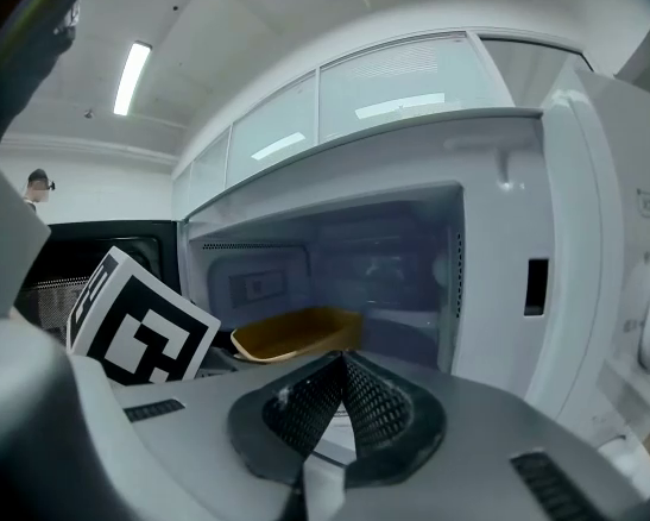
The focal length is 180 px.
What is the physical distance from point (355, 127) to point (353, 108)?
0.484ft

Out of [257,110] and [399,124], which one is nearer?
[399,124]

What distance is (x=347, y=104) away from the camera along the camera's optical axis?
891 millimetres

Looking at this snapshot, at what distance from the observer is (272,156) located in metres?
1.23

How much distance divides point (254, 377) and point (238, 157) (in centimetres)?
189.2

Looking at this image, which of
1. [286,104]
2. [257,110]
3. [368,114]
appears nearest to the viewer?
[368,114]

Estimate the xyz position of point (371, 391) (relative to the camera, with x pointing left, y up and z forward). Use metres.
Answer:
(-0.019, -0.057, 0.066)

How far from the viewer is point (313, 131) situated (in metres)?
1.03

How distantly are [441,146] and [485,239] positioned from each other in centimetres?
4.1

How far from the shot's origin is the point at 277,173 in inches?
3.97

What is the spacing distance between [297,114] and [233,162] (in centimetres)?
79.7

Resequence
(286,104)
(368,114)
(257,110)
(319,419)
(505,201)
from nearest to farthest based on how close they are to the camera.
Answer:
(505,201) → (319,419) → (368,114) → (286,104) → (257,110)

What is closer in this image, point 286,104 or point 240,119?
point 286,104

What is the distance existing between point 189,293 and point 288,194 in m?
0.21

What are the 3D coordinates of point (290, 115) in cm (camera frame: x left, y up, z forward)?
(27.6, 106.7, 113.1)

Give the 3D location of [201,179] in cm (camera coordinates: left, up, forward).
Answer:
(154.2, 99.7, 192.5)

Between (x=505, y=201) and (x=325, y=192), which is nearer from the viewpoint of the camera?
(x=505, y=201)

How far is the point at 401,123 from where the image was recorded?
0.195 ft

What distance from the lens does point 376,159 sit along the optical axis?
2.76 inches

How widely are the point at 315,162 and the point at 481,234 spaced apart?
84 mm

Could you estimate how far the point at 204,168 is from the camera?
187.3 centimetres

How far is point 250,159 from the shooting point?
1.38 meters

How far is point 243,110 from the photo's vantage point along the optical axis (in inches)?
57.33
